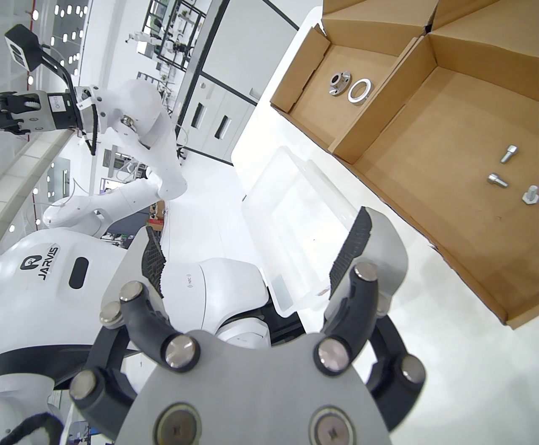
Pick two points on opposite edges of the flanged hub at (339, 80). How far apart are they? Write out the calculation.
True span: about 4.8 cm
Endpoints: (338, 95), (341, 72)
Span in pixels = sqrt((341 - 338)^2 + (95 - 72)^2) = 23 px
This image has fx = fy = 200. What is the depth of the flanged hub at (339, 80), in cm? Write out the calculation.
Depth = focal length * true span / span in pixels = 200 * 4.8 / 23 = 41.7 cm
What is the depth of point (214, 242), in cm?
294.6
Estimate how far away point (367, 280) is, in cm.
7.2
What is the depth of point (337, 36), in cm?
45.6
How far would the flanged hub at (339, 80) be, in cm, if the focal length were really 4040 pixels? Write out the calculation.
Depth = focal length * true span / span in pixels = 4040 * 4.8 / 23 = 843.1 cm
